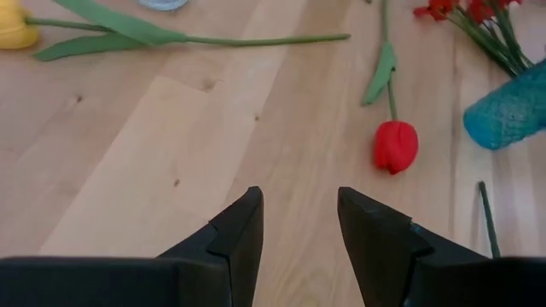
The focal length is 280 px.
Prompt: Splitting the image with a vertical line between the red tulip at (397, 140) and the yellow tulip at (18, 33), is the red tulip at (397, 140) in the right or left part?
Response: Right.

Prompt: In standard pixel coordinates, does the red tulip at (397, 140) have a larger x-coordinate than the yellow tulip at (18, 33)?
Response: Yes.

